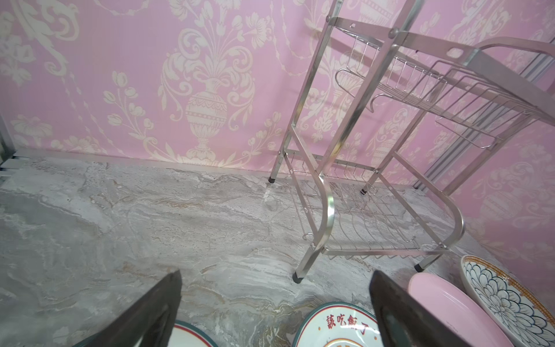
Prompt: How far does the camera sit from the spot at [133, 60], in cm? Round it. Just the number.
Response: 32

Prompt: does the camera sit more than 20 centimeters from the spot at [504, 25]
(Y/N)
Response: Y

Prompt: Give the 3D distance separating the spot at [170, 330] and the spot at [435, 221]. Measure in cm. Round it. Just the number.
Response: 80

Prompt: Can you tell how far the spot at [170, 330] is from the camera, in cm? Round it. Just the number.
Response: 8

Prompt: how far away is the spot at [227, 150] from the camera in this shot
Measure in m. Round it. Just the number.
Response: 0.47

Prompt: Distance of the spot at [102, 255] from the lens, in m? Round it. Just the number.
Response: 0.25

